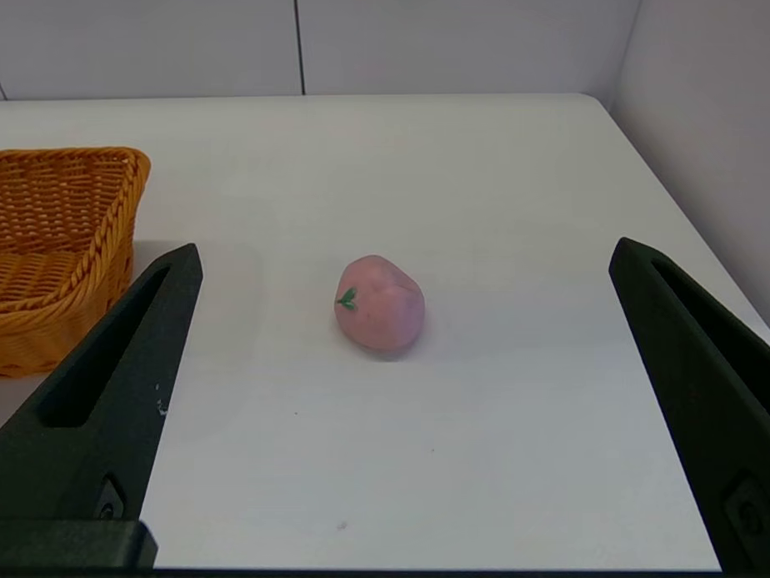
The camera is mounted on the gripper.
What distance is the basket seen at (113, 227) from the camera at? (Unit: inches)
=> 12.9 inches
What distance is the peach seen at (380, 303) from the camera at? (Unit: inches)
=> 12.1 inches
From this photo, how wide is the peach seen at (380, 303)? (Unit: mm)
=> 56 millimetres
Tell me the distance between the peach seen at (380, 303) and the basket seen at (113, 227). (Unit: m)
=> 0.170 metres
